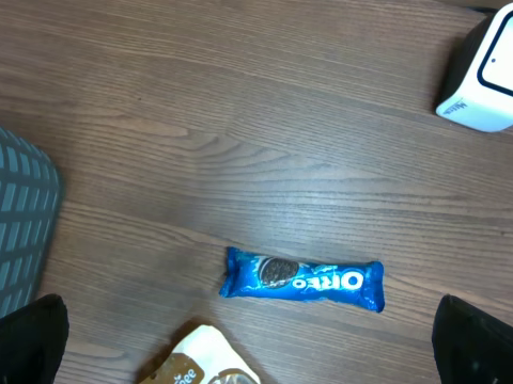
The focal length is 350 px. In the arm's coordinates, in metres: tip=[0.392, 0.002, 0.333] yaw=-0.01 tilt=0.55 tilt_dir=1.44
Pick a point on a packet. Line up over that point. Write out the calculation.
Packet: pixel (263, 276)
Going straight down, the gripper lands at: (224, 243)
Gap right in the image ≈ 0.043 m
Gap up in the image ≈ -0.036 m
Image right, in the arm's axes = (cos(yaw), sin(yaw)) = (cos(-0.01), sin(-0.01)) = (1.000, -0.010)
Image up, in the arm's axes = (-sin(yaw), cos(yaw)) = (0.010, 1.000)
Move = gap right * image right + gap up * image up = 0.043 * (1.000, -0.010) + (-0.036) * (0.010, 1.000) = (0.043, -0.036) m
Target = tip + move = (0.392, 0.002) + (0.043, -0.036) = (0.435, -0.034) m
Distance to move = sqrt(0.043^2 + (-0.036)^2) = 0.056 m
Lined up before the move (within 0.02 m)? 0.056 >= 0.02, so no
